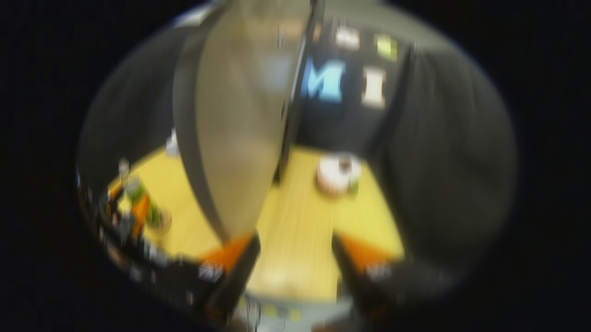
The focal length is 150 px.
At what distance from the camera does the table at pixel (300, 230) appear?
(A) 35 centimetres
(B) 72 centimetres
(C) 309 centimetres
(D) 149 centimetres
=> A
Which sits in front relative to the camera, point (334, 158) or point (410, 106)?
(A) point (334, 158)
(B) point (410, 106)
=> A
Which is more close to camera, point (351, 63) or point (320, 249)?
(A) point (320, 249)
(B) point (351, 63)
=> A
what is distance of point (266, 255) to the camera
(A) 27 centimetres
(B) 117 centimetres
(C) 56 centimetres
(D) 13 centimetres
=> A
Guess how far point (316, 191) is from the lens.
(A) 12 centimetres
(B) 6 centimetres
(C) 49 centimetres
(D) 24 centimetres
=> C
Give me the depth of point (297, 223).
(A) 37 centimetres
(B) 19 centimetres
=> A
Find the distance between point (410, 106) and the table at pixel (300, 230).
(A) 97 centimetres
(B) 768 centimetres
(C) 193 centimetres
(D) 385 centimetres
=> A
